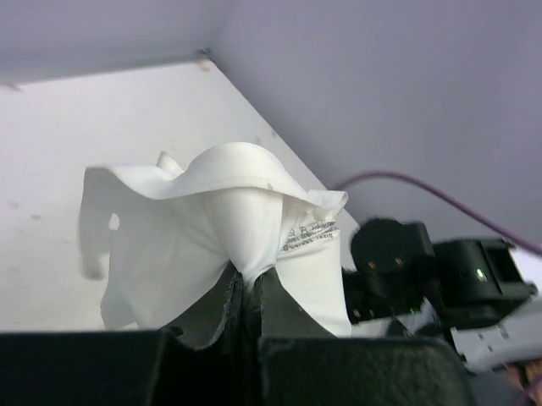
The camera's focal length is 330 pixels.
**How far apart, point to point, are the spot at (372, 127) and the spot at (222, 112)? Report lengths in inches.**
13.2 in

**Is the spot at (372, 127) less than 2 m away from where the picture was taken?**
Yes

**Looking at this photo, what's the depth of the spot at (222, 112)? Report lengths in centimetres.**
72.4 cm

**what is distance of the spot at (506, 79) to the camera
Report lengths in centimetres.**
58.5 cm

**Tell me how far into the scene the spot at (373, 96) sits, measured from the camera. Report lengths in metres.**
0.714 m

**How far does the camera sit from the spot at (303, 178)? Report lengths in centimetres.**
75.6 cm

